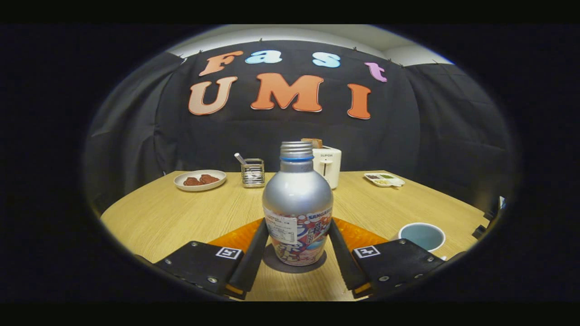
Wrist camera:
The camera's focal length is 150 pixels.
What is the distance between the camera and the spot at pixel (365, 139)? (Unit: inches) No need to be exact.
30 inches
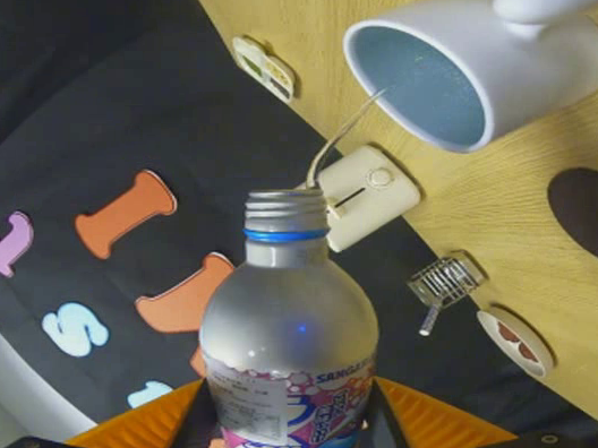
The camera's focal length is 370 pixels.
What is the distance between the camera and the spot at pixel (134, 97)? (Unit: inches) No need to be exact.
30 inches
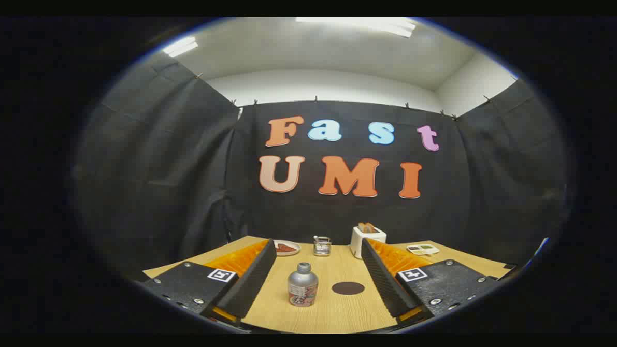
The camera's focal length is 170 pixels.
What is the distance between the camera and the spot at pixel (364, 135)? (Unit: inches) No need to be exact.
42 inches
